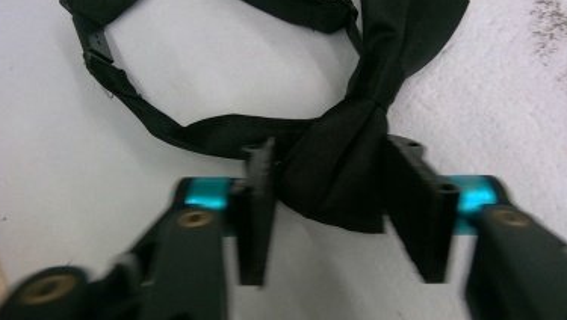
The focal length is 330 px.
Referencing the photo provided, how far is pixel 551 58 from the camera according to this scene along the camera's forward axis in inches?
4.73

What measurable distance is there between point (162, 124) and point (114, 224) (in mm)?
40

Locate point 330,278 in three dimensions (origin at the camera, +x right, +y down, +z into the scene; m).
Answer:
(0.016, 0.041, 0.113)

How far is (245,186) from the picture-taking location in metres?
0.077

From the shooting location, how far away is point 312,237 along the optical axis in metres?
0.116

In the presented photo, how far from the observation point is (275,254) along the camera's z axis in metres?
0.116

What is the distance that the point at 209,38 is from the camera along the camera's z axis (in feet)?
0.427

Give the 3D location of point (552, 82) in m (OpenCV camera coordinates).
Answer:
(0.102, -0.029, 0.119)

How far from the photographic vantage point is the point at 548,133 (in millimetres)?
115

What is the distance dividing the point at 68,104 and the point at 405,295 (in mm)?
143

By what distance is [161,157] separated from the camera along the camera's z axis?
124 mm

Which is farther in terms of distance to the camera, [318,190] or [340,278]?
[340,278]

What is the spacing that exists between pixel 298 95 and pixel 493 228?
0.081 meters

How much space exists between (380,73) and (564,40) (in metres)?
0.089

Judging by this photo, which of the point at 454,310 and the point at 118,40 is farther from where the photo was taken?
the point at 118,40

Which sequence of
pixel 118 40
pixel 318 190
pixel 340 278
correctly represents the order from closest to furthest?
pixel 318 190, pixel 340 278, pixel 118 40

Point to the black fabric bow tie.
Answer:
[347,151]

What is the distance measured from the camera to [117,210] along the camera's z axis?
122 mm
